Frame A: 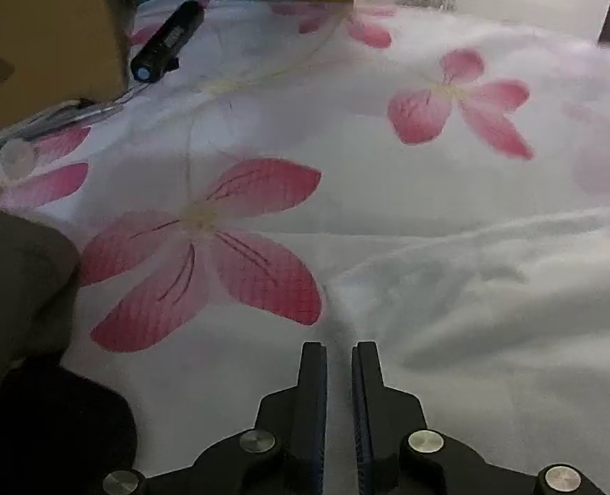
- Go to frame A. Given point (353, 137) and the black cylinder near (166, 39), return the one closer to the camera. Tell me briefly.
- Point (353, 137) is nearer the lens.
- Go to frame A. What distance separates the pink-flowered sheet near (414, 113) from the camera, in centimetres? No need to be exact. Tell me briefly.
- 22 centimeters or so.
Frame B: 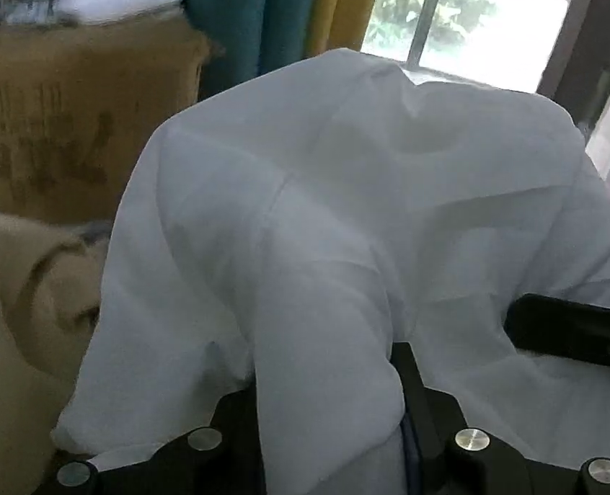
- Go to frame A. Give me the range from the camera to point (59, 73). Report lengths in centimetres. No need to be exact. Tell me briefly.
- That's 20 centimeters.
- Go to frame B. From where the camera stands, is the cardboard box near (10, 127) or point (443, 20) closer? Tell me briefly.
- It's the cardboard box near (10, 127).
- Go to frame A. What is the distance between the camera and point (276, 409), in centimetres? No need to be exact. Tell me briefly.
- I'd say 10 centimeters.
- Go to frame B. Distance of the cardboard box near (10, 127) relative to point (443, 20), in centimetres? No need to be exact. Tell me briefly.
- Approximately 188 centimeters.
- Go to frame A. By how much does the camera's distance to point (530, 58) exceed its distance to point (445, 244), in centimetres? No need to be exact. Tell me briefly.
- The gap is 10 centimeters.
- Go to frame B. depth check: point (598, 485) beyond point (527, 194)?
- No
